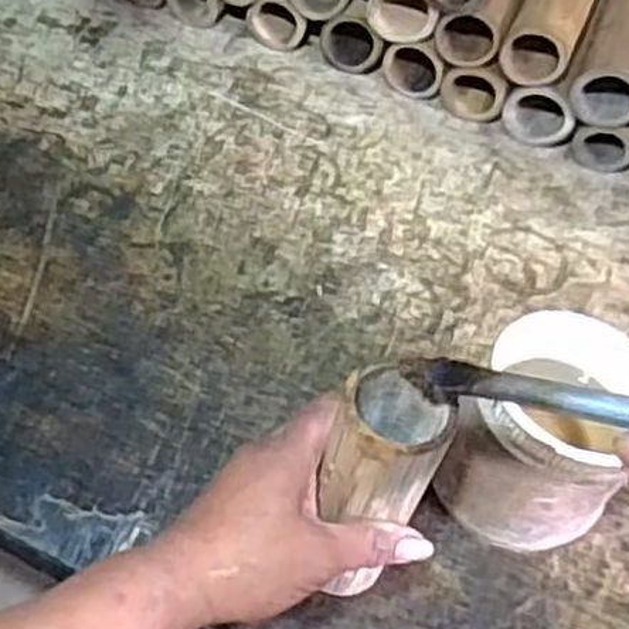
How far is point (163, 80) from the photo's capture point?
0.83 meters

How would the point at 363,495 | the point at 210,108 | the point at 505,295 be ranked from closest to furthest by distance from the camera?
the point at 363,495, the point at 505,295, the point at 210,108

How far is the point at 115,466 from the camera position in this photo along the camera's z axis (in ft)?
2.00

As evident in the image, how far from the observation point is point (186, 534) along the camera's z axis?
1.516 feet

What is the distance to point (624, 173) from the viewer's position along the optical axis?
0.85m

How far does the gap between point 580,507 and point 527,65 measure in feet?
1.35

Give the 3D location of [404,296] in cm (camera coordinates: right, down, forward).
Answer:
(6.4, -1.4, 72.6)

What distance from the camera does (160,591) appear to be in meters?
0.43

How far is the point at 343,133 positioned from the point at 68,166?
0.779ft

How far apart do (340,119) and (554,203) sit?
0.623 feet

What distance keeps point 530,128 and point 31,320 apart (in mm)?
459

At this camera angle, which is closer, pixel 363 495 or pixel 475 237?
pixel 363 495

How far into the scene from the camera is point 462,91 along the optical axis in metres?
0.86

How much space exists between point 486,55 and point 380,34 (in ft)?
0.30

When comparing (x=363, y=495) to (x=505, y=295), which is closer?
(x=363, y=495)

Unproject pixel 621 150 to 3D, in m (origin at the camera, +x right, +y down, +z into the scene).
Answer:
(0.250, -0.137, 0.834)

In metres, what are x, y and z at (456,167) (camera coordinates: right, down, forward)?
(0.116, -0.124, 0.820)

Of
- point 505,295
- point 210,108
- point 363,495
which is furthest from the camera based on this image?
point 210,108

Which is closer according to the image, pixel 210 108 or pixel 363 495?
pixel 363 495

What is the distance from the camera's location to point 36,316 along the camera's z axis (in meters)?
0.67

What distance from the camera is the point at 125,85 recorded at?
2.705 feet

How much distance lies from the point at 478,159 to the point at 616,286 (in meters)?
0.16

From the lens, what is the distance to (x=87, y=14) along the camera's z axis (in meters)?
0.87
